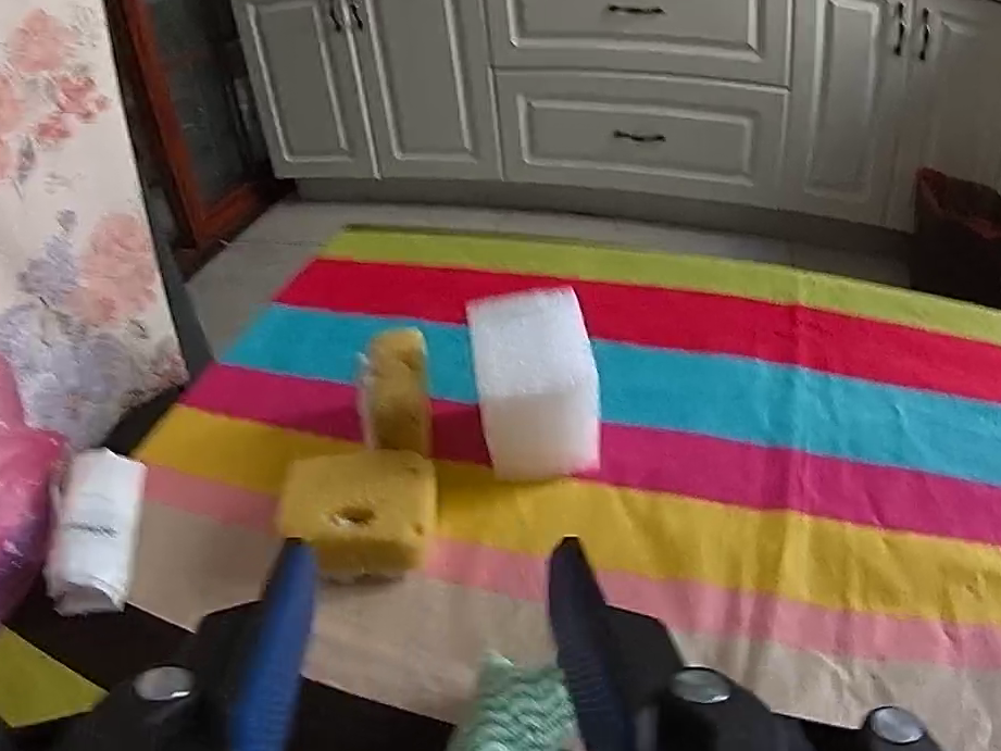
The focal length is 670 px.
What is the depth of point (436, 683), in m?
0.248
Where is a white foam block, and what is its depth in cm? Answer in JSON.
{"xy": [534, 366], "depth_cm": 28.3}
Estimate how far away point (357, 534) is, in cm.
27.3
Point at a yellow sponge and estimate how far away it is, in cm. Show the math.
Location: (365, 509)
Edge pixels: (278, 514), (435, 514)
Size in the image = 435 - 278 = 157 px
True size ≈ 6.8 cm
Distance from the camera = focal length · true size / size in the image = 670 · 6.8 / 157 = 29.0 cm
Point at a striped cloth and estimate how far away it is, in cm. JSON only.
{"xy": [817, 420], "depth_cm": 31.5}
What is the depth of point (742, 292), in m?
0.405
